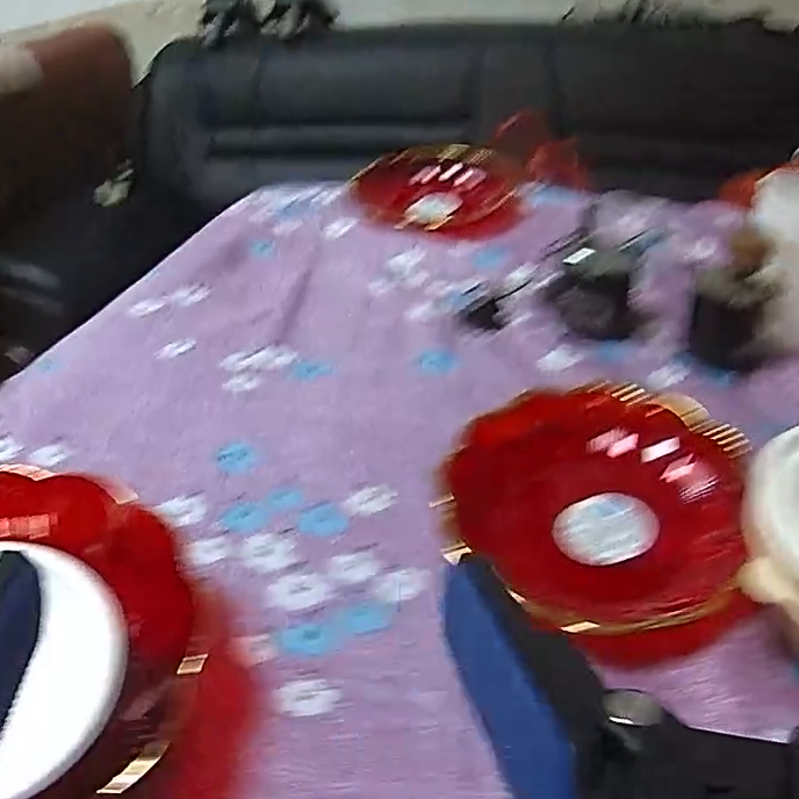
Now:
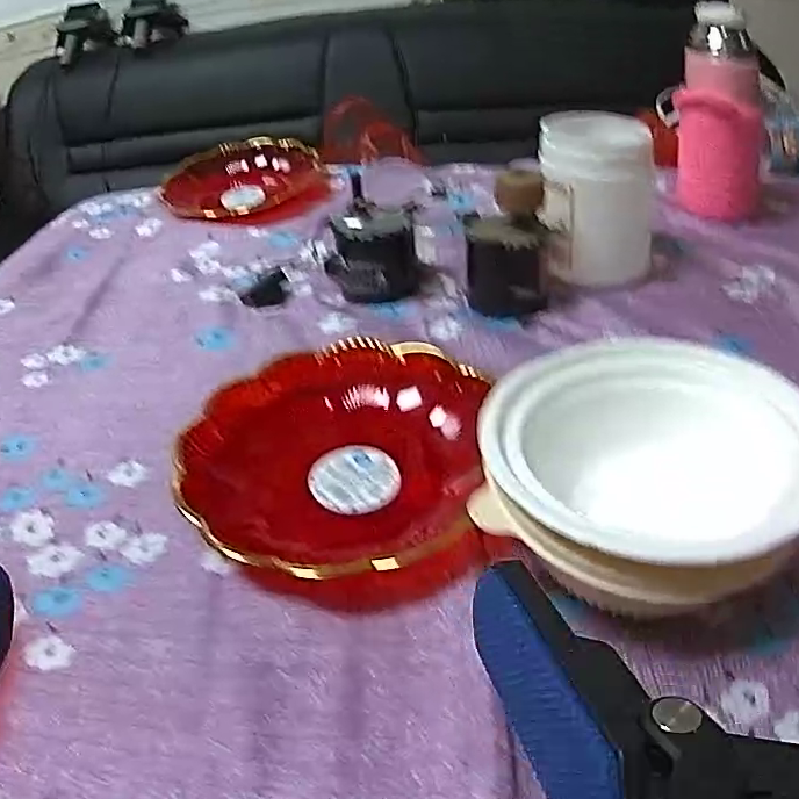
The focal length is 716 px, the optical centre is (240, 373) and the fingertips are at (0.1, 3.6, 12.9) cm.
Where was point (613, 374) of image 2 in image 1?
out of view
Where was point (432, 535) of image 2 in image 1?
[691, 595]
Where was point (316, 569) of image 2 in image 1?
[582, 624]
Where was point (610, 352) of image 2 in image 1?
out of view
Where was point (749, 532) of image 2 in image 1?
out of view
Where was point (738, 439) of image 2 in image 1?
out of view
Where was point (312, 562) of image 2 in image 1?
[576, 615]
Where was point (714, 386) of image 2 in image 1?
out of view
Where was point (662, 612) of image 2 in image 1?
out of view
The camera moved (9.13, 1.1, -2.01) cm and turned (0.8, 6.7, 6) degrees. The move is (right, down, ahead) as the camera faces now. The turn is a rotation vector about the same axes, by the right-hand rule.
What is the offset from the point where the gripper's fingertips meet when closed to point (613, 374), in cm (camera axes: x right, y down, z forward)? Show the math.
Match in image 1: out of view, so can't triangulate
Depth by eye ≈ 30.5 cm
Right of the camera ≈ 17.6 cm
Down from the camera ≈ 0.0 cm
Offset = (right, down, depth) - fingertips = (17.6, 0.0, 30.5) - (0.1, 3.6, 12.9) = (17.5, -3.6, 17.6) cm
Between the fingers? no
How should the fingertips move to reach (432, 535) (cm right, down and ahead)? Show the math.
Match in image 1: (691, 595)
Lens distortion: too large to triangulate
Depth by eye ≈ 27.7 cm
Right of the camera ≈ 7.8 cm
Down from the camera ≈ 6.5 cm
Offset = (right, down, depth) - fingertips = (7.8, 6.5, 27.7) - (0.1, 3.6, 12.9) = (7.7, 2.9, 14.8) cm
Between the fingers? no
